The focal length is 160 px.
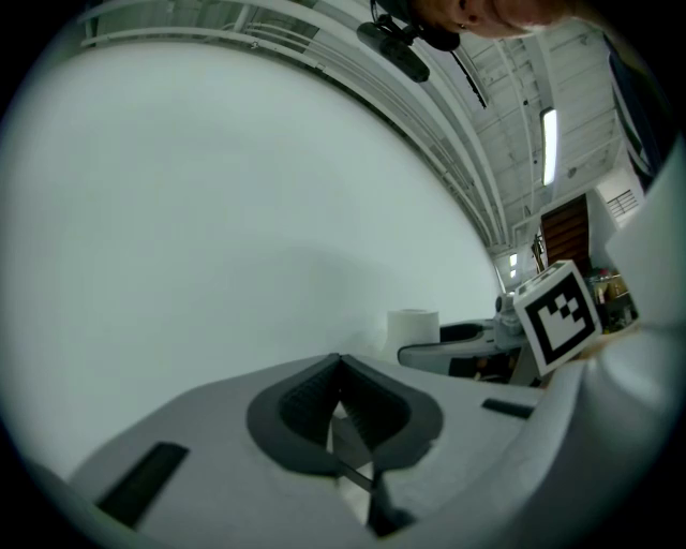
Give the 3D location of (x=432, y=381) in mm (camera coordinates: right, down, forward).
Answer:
(43, 51, 64)

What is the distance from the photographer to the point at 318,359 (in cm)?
9.7

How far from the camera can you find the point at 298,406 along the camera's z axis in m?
0.06

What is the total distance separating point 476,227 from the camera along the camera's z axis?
6.781ft

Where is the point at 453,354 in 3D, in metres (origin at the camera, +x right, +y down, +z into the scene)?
(0.097, 0.070, 0.118)

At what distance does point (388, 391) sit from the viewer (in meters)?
0.06

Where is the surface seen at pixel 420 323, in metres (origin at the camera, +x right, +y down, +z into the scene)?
(0.082, 0.052, 0.159)

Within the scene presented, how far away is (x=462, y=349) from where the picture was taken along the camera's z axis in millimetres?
120

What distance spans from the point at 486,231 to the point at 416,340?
311.7 cm

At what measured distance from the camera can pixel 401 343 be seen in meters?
0.17

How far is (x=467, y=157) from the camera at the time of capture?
1051mm

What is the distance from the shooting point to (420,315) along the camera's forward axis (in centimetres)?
16.0

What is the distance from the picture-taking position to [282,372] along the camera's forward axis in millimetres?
76

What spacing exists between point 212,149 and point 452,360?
1.259 ft
